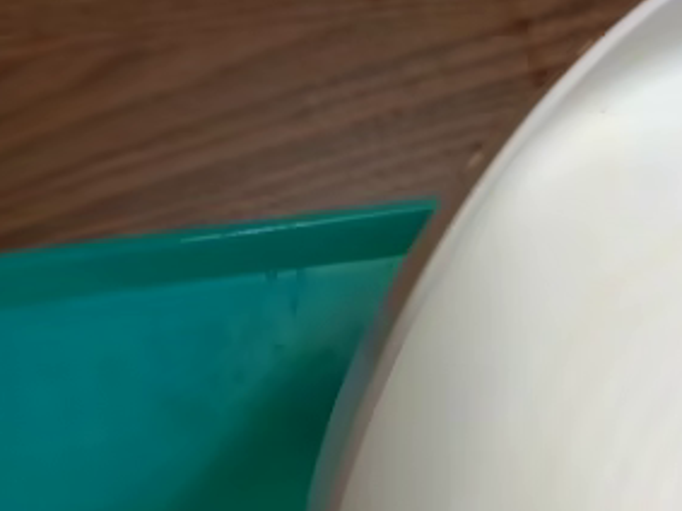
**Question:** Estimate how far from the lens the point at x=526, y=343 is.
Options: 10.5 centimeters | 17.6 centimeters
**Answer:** 10.5 centimeters

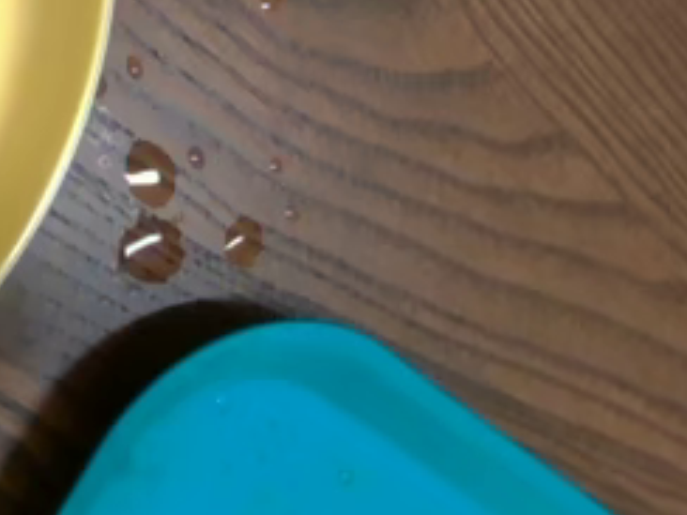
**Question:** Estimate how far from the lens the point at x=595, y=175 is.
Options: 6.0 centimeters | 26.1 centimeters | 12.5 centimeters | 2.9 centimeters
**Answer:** 26.1 centimeters

